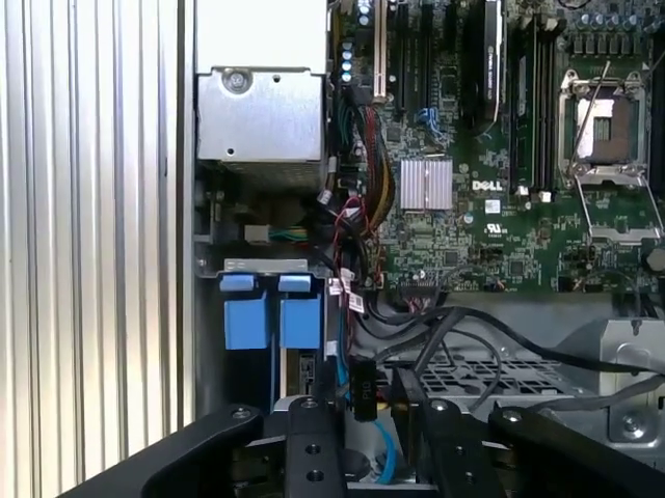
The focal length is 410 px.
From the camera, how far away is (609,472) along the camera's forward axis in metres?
0.082

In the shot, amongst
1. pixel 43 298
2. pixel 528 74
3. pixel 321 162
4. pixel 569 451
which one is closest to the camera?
pixel 569 451

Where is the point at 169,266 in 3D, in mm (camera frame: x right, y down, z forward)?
(-145, 10, 369)

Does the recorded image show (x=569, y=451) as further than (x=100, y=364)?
No

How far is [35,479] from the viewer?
0.364 meters

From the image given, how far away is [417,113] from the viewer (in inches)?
13.75

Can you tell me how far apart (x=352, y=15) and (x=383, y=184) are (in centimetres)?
16.5

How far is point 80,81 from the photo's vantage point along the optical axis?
362 mm

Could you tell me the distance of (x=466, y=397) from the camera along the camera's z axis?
27.7 centimetres

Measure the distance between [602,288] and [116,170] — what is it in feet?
1.447

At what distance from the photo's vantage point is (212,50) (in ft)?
0.664

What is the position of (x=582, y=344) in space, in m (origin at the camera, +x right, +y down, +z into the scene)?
(0.182, 0.066, 0.296)

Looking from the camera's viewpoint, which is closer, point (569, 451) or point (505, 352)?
point (569, 451)

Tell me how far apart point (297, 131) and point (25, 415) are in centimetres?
36.3

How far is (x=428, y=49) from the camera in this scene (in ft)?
1.138

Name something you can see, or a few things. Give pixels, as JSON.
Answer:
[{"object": "black cable plug", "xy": [363, 387]}]

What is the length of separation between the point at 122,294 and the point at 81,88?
0.612ft

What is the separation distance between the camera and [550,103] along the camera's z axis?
13.53 inches
